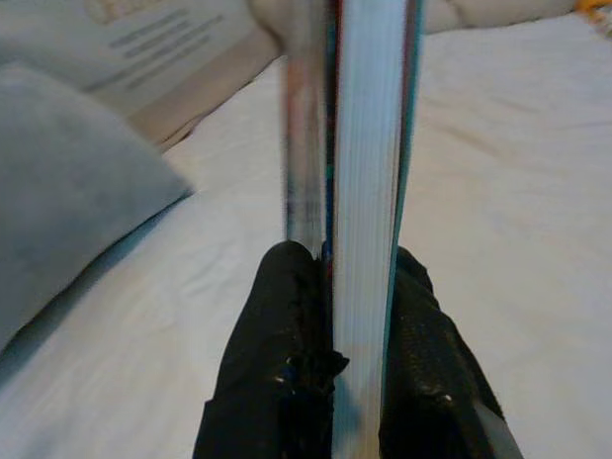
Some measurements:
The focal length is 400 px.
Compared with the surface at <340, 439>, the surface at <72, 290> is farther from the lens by 347 millimeters.
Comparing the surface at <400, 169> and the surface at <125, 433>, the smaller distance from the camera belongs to the surface at <400, 169>.
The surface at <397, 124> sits 62 millimeters from the camera.
